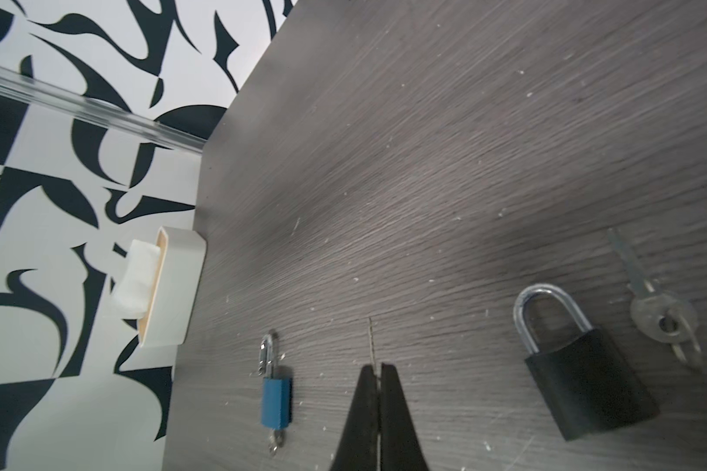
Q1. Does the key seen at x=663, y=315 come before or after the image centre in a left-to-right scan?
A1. after

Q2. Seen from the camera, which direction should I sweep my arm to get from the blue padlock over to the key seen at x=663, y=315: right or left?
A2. right

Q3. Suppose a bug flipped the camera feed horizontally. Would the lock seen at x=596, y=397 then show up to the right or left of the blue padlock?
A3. left

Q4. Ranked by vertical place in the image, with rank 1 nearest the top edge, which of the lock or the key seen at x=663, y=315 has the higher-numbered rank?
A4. the lock

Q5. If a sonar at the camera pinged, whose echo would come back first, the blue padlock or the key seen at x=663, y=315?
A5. the key

